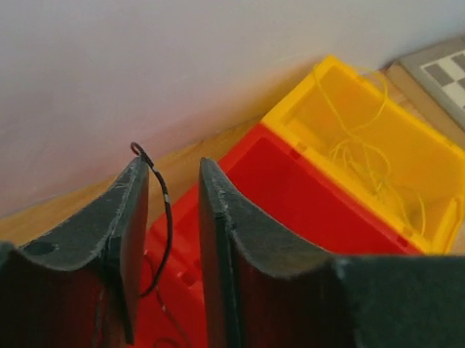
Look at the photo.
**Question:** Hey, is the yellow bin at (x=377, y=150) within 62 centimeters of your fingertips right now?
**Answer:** Yep

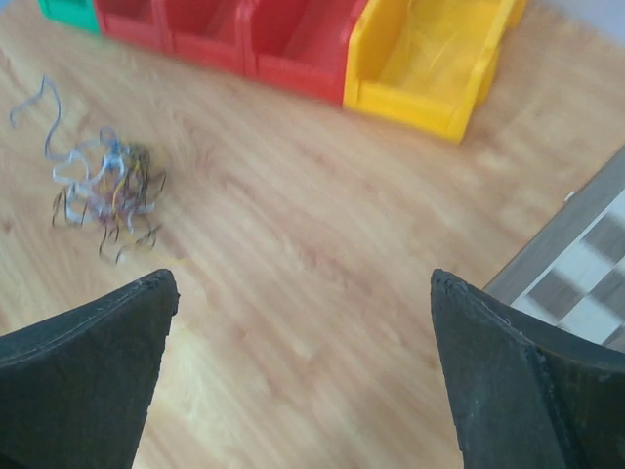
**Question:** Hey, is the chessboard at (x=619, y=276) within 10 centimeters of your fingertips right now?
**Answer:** Nope

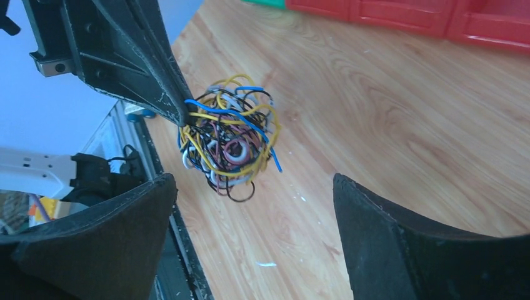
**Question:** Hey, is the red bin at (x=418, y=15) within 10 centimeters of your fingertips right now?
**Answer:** Nope

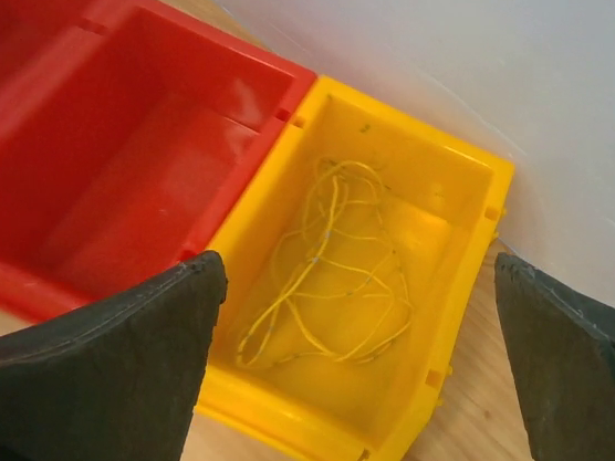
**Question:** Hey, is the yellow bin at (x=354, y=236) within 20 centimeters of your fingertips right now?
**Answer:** Yep

